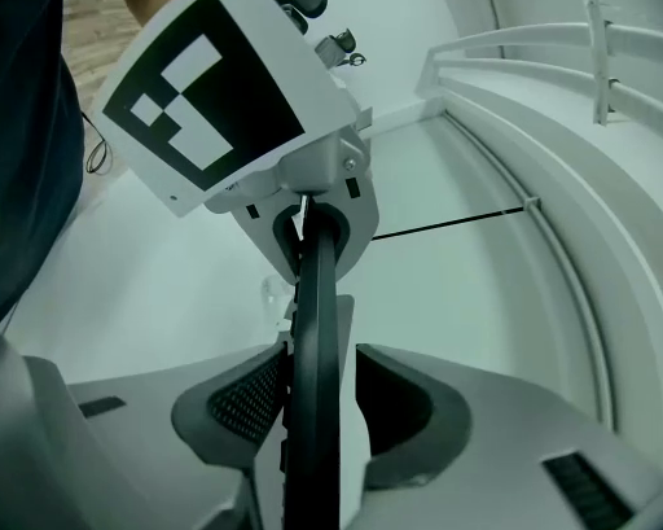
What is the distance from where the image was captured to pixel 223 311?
0.441 metres

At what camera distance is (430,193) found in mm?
1031

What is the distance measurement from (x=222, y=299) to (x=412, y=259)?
2.477 feet

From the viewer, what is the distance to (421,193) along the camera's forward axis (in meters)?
1.060

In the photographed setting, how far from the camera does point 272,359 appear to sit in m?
0.077

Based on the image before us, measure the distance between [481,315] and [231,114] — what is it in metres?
0.815

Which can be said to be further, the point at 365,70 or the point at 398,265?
the point at 365,70

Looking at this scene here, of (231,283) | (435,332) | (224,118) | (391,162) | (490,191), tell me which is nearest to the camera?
(224,118)

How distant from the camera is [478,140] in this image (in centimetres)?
108.8

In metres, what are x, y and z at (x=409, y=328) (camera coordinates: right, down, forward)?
(0.284, 0.232, 0.688)

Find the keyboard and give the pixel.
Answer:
[316, 341]

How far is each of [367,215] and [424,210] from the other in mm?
995

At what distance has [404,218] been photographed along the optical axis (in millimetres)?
1007

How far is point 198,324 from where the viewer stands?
380 mm

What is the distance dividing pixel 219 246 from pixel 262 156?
0.442 m

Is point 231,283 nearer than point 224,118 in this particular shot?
No

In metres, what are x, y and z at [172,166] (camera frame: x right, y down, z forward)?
(-0.083, -0.050, 0.077)

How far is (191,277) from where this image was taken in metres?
0.377
